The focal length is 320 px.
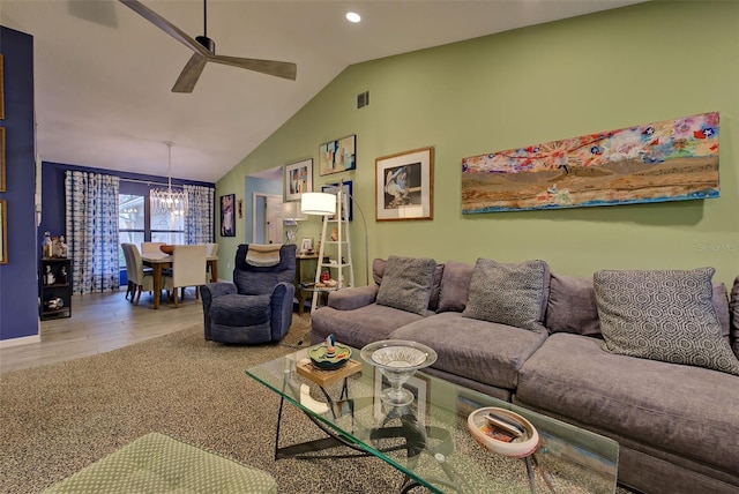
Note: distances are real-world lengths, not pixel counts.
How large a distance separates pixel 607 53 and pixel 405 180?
1.84 m

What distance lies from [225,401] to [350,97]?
3477mm

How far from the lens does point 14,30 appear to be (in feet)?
9.91

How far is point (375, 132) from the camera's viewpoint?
371 centimetres

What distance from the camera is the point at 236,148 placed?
230 inches

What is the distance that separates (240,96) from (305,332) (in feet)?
10.5

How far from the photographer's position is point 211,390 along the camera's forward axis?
2230 millimetres

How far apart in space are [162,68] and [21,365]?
3.15 metres

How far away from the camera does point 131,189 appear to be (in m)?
6.45

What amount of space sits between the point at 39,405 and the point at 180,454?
5.94 ft

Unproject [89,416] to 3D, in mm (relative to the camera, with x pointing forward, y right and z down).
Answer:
(1917, -1653, 998)

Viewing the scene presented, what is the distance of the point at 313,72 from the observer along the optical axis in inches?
157

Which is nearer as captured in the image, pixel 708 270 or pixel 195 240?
pixel 708 270

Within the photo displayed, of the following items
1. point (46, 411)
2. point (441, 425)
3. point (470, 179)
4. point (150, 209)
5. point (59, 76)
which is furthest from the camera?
point (150, 209)

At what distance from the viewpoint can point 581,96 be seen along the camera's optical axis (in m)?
2.36

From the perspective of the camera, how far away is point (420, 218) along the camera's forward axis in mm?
3303

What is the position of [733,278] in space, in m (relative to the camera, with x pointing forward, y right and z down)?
(1.89, 2.12, 0.19)

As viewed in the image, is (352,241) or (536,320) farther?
(352,241)

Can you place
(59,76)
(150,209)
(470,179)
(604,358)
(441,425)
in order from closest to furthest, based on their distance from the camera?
(441,425), (604,358), (470,179), (59,76), (150,209)

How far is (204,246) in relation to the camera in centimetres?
510

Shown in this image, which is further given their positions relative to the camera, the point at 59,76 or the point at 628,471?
the point at 59,76

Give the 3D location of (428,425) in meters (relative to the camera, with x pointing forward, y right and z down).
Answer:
(1.26, 0.23, 0.69)

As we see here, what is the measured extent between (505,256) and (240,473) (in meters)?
2.43
